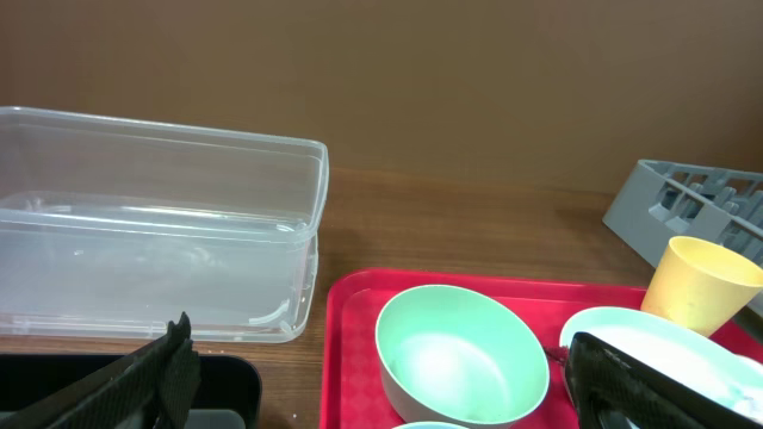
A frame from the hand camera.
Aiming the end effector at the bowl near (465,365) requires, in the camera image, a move down.
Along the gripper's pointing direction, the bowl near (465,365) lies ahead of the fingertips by 15 centimeters.
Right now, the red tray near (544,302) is 35 centimeters from the gripper tips.
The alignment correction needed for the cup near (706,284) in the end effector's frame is 28 centimeters right and 13 centimeters down.
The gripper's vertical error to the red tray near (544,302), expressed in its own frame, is 18 centimeters down.
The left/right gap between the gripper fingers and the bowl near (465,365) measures 7 centimeters right.
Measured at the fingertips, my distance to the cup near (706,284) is 37 centimeters.
